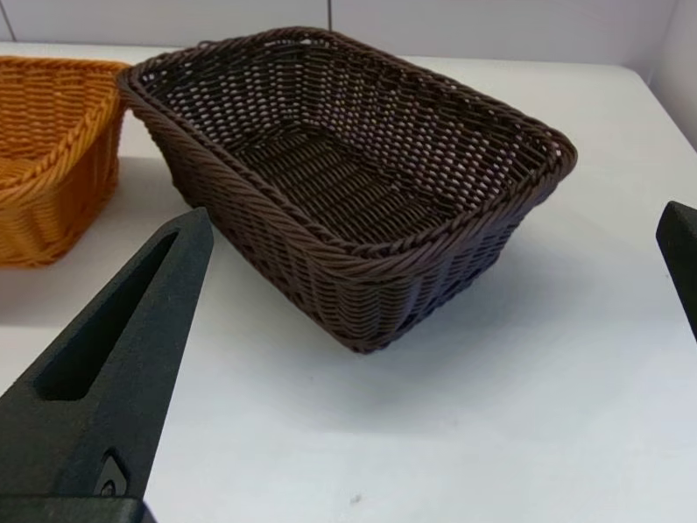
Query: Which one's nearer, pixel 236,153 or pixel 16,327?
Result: In this photo, of pixel 236,153 and pixel 16,327, the one closer to the camera is pixel 16,327.
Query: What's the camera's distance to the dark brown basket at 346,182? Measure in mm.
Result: The distance between the lens and the dark brown basket at 346,182 is 446mm.
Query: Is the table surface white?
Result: Yes, it's white.
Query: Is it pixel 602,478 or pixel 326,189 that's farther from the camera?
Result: Of pixel 602,478 and pixel 326,189, the one with the larger depth is pixel 326,189.
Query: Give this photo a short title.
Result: Two Woven Baskets on a Table
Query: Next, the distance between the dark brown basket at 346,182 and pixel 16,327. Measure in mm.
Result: The 3D distance between the dark brown basket at 346,182 and pixel 16,327 comes to 242mm.
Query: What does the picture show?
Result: An empty dark brown woven basket sits on a white surface beside a partly visible orange-tan one, with black gripper fingers at the edges of the view.
